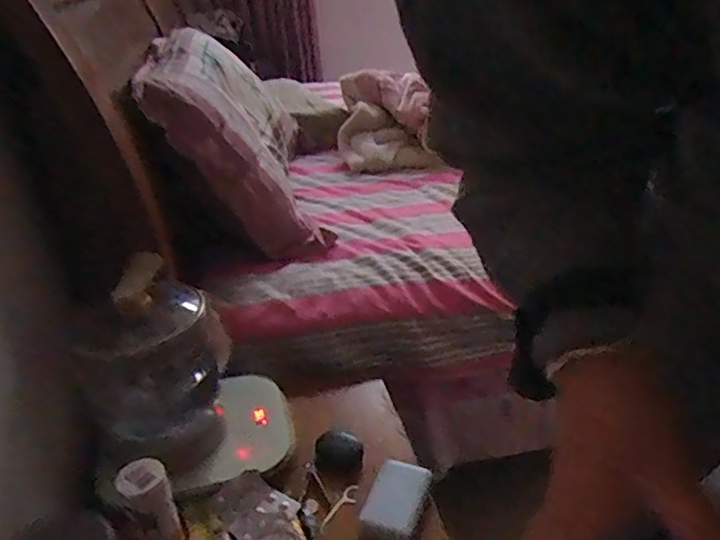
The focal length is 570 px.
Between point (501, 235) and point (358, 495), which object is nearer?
point (501, 235)

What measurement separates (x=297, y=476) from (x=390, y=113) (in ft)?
3.44

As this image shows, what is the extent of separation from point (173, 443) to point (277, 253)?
1.489 feet

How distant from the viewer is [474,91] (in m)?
0.35

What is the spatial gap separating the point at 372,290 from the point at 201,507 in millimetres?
427

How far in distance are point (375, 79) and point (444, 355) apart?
2.945 feet

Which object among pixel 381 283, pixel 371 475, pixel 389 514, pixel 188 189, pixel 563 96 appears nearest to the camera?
pixel 563 96

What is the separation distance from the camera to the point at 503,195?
1.210 feet

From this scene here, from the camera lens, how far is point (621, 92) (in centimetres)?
35.1

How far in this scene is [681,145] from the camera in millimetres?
349

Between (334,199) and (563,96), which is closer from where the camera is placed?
(563,96)

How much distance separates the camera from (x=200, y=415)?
0.70m

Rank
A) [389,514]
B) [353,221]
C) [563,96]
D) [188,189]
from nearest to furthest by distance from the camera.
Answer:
1. [563,96]
2. [389,514]
3. [188,189]
4. [353,221]

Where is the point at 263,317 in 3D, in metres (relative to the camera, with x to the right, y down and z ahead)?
(-0.145, 0.072, 0.867)

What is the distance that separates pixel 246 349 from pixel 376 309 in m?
0.22

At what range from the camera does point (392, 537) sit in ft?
2.04

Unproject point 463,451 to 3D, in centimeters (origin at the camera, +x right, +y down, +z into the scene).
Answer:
(17.8, 31.2, 98.6)

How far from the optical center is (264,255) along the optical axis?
105.4 cm

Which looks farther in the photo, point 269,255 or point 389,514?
point 269,255

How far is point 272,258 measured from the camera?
1035 mm

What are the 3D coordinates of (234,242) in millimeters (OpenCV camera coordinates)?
(-217, -48, 993)

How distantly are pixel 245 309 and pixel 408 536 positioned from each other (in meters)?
0.40

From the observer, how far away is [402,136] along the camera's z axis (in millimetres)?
1459
